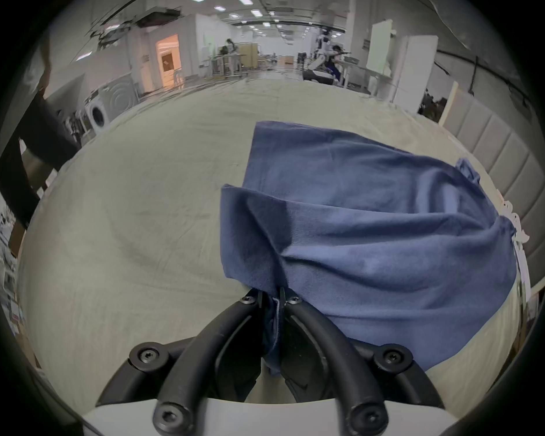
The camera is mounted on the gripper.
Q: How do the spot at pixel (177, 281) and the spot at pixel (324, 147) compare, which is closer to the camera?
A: The spot at pixel (177, 281)
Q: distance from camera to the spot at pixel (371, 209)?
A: About 0.129 metres
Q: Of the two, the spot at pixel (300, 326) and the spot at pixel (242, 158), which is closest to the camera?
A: The spot at pixel (300, 326)
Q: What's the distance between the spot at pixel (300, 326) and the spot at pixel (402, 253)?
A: About 0.100 metres
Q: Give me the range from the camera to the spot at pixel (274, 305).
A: About 0.091 metres
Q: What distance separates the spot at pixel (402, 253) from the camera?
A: About 0.103 metres
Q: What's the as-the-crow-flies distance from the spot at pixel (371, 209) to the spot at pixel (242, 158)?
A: About 0.141 metres
